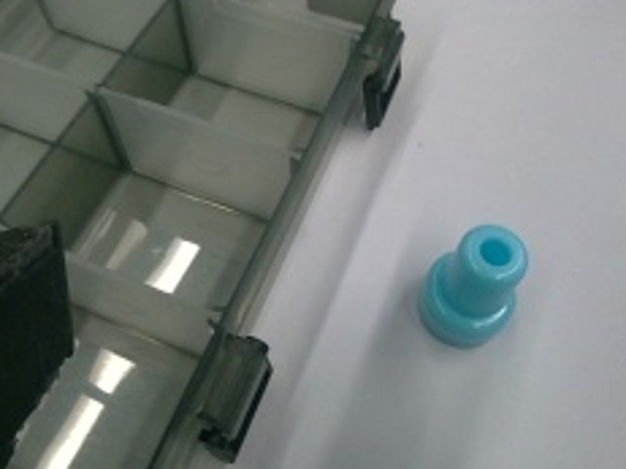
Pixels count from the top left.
Query: The surface at (443, 50) — depth (cm)?
Result: 23.6 centimeters
Query: What depth would a depth sensor at the camera report for the blue plastic bushing at (475, 286) (cm)?
Result: 15.1 centimeters
Query: Range to the organiser box at (96, 150) (cm)?
Result: 17.7 centimeters
Query: Let me know the depth of the surface at (4, 136). Measure in cm.
Result: 20.6 centimeters
Query: How far into the scene is the surface at (155, 93), counting from the camera (cm)?
Result: 20.0 centimeters
